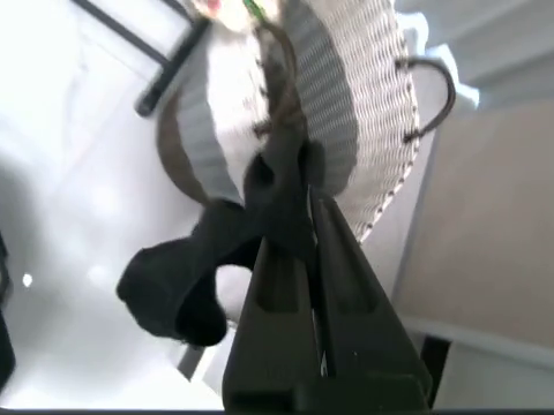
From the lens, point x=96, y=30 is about 0.81 meters away.
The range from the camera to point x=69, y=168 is 0.76 meters.
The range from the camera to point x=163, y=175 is 0.86 meters.
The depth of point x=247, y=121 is 0.50 meters.
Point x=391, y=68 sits 0.66 meters from the camera.
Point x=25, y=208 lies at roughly 0.72 meters from the camera.
